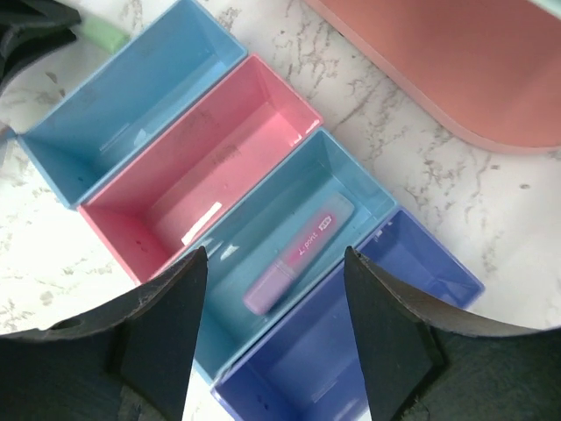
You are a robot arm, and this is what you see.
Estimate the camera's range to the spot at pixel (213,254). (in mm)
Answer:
285 mm
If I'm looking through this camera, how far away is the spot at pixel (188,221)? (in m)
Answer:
0.299 m
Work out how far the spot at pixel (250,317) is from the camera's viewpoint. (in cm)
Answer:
28.2 cm
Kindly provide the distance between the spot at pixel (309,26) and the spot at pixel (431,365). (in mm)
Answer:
327 mm
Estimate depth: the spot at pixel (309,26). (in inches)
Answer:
12.6 in
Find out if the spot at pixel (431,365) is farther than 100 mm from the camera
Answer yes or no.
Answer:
no
